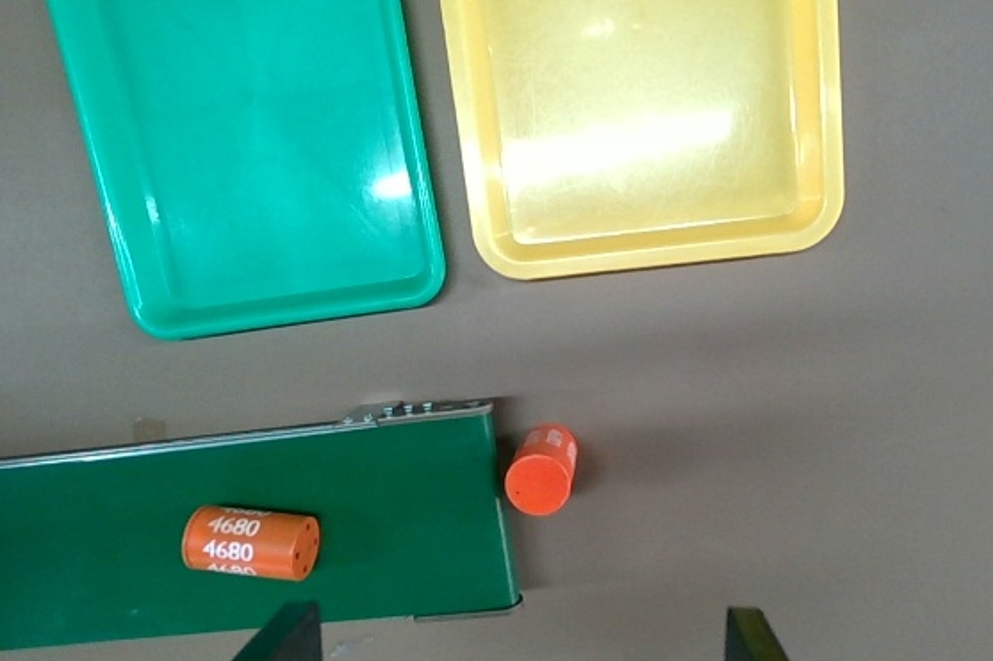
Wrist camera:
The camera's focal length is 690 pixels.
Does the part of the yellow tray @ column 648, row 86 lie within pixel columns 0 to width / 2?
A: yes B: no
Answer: B: no
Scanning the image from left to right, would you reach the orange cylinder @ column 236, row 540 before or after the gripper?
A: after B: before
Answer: B: before
